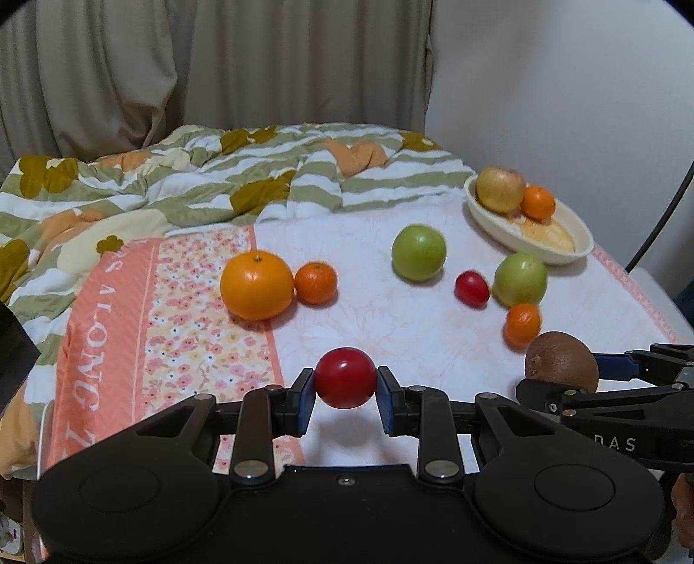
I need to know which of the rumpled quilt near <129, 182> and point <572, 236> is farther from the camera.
rumpled quilt near <129, 182>
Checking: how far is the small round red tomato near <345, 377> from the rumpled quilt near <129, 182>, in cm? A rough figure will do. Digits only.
94
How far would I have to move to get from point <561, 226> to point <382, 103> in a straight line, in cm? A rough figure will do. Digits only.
128
